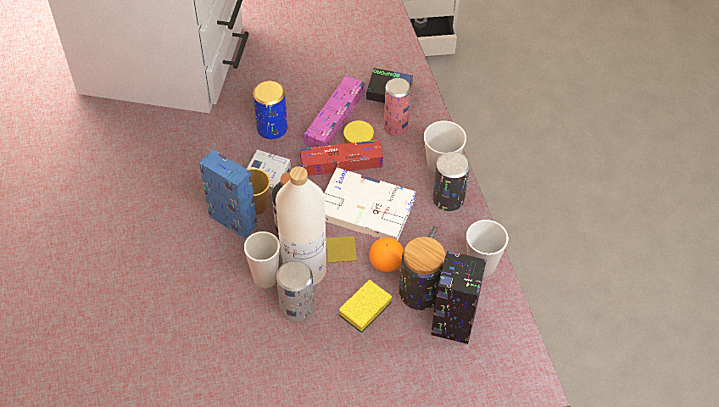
What's farther from the viewpoint: point 476,158 or the box at 457,297?
point 476,158
What's farther from the viewpoint: point 517,252 or the cup at 487,242?
point 517,252
What's farther from the viewpoint: point 199,1 or point 627,381?
point 627,381
What's farther from the viewpoint: point 370,253 or point 466,75?
point 466,75
What's farther from the viewpoint: point 487,86 or the tile at 341,249?
point 487,86
What is the true 3D distance from the box at 457,297 to the tile at 341,249 (m)? Roughly is fine.
0.3
how far is the cup at 487,242 from point 487,86 in real life
Measure in m. Roughly is fine.
1.2
